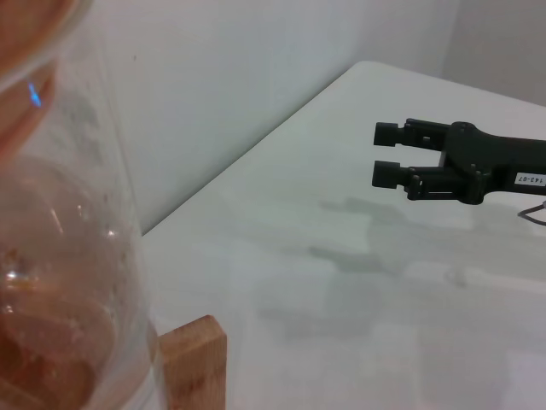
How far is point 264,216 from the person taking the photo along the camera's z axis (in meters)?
0.505

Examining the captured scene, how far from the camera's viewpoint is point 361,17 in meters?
0.721

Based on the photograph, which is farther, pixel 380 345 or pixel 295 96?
pixel 295 96

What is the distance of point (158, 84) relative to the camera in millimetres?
439

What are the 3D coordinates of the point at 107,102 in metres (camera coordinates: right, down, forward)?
(-0.122, -0.080, 0.397)

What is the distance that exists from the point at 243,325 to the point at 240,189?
0.561 ft

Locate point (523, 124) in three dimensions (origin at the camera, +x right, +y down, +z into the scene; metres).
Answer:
(0.319, -0.104, 0.655)

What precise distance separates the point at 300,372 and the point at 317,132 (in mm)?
327

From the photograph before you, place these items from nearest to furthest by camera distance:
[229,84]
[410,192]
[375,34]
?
[410,192], [229,84], [375,34]

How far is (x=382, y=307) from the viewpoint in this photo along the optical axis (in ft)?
1.396

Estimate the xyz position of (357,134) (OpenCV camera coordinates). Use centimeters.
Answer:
(10.9, -8.8, 62.5)

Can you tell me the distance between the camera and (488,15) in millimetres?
1053

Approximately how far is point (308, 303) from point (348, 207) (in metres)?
0.131

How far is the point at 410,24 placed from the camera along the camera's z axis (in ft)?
2.923

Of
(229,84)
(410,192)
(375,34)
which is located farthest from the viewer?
(375,34)

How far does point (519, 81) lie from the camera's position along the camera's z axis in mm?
1093

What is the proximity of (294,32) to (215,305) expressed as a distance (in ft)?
1.099

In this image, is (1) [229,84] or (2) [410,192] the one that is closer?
(2) [410,192]

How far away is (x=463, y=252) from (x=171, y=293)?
0.264 meters

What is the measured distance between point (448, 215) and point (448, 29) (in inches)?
27.98

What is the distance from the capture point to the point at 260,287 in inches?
17.19

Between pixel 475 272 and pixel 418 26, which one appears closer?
pixel 475 272

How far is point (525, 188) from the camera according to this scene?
1.264ft
